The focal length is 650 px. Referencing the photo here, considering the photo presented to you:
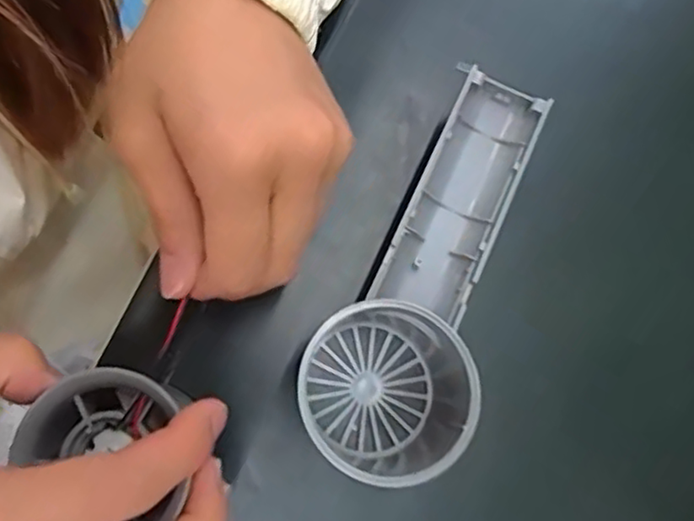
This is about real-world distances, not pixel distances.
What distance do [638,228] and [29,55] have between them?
0.26 meters

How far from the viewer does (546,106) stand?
0.26 meters

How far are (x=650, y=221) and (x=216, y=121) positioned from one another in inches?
8.21

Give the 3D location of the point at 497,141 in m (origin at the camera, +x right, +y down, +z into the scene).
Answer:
(0.059, -0.048, 0.267)

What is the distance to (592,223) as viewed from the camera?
29.8cm

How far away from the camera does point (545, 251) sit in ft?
0.97

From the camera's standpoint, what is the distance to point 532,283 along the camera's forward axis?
29.3 centimetres

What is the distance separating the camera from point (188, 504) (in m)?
0.19

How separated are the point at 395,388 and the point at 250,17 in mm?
150

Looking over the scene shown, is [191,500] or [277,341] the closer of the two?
[191,500]

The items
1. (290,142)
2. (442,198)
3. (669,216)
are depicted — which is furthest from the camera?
(669,216)

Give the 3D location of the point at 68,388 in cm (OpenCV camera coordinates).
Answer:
(-9.1, 4.1, 20.6)

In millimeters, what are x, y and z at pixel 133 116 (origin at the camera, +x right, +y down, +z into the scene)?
(-64, -43, 187)

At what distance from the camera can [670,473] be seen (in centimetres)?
27.6

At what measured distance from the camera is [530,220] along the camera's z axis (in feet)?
0.97

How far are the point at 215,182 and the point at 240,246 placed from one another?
0.068 feet

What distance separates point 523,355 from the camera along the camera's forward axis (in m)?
0.29

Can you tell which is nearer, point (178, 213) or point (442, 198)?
point (178, 213)

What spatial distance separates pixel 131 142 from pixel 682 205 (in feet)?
0.77

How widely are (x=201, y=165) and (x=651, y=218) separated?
20.9cm

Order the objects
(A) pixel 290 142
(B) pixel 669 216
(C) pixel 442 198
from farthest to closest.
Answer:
(B) pixel 669 216, (C) pixel 442 198, (A) pixel 290 142

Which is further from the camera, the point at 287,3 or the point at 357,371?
the point at 357,371

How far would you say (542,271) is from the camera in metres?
0.29
